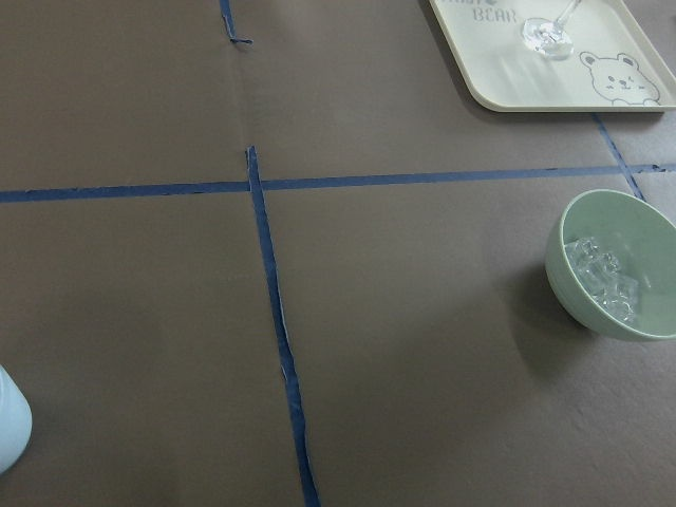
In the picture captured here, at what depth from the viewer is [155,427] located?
1.017 feet

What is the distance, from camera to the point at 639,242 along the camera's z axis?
1.434 feet

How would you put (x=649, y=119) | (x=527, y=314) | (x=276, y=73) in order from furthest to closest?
1. (x=649, y=119)
2. (x=276, y=73)
3. (x=527, y=314)

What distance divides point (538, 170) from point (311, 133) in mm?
233

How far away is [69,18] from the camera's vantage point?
0.44m

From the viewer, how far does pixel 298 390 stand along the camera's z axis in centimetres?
34.1

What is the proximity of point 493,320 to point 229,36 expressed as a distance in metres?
0.36

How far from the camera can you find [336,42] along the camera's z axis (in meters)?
0.51

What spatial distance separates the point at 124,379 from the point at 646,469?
0.39 metres

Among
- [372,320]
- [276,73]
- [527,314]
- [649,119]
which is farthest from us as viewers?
[649,119]

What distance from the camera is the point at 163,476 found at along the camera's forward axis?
299mm

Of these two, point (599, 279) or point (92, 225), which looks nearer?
point (92, 225)

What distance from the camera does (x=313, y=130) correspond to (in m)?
0.45

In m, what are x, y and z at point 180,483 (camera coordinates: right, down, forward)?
(-0.097, 0.139, 0.300)

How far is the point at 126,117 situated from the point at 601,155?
0.48 meters

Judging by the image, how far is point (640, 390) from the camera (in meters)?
0.41

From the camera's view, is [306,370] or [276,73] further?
[276,73]

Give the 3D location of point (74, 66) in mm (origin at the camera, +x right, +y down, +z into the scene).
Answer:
(-226, -163, 419)

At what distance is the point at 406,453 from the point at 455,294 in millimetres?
135

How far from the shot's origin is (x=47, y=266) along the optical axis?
33.8 centimetres

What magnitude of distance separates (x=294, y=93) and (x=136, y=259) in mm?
217

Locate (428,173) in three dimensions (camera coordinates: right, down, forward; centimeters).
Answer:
(8.4, -7.7, 46.0)

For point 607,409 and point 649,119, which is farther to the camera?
point 649,119
